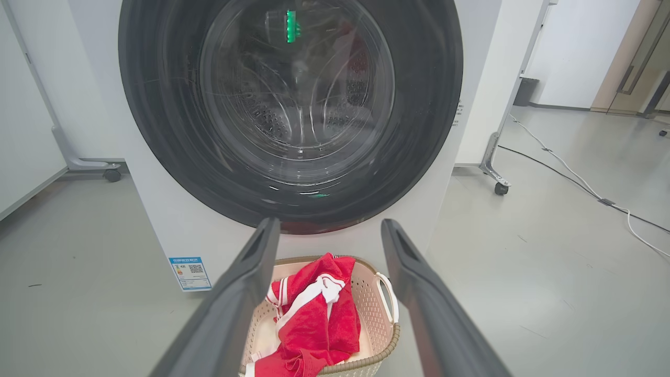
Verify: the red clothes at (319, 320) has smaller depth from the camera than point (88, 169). yes
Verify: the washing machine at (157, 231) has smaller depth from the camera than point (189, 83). no
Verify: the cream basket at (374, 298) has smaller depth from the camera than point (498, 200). yes
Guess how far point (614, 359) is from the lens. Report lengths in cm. Around 52.8 centimeters.
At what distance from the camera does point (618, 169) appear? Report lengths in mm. Maybe 1486 millimeters.
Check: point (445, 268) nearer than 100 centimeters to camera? yes
